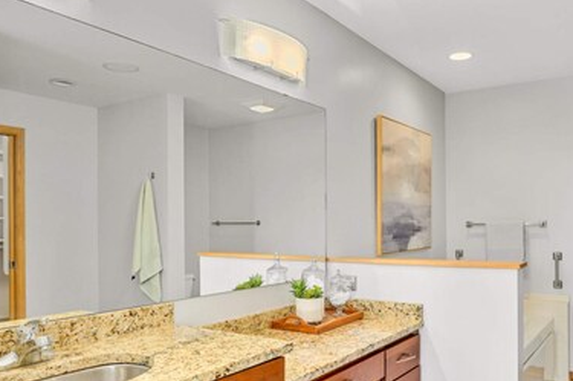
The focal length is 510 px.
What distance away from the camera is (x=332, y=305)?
260cm

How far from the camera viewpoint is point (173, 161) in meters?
1.98

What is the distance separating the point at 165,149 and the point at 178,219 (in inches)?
10.6

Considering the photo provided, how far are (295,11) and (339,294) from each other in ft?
4.73

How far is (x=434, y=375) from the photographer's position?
240cm

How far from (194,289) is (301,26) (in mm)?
1442

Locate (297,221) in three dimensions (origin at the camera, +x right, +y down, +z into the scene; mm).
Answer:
(63, 163, 2658)

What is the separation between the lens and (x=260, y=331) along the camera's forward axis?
2.34 m

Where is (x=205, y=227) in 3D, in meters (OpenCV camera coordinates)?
(-0.33, 0.15, 2.13)

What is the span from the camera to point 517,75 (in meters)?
3.88

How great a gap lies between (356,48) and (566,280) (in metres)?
2.47

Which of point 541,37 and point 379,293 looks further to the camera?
point 541,37

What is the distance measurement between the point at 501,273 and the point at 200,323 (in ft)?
4.38

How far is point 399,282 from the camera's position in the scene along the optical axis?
8.29 feet

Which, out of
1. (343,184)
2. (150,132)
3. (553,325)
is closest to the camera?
(150,132)

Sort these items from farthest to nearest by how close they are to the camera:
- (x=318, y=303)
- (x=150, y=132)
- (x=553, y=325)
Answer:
(x=553, y=325) → (x=318, y=303) → (x=150, y=132)

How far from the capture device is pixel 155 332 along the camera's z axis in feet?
5.86

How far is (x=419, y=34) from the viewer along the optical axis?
3.11 meters

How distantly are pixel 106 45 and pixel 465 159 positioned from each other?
10.9 ft

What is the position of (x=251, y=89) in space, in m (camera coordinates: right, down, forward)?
(-0.15, -0.45, 2.34)

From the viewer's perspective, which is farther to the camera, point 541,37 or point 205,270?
point 541,37

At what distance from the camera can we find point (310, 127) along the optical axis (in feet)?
8.91
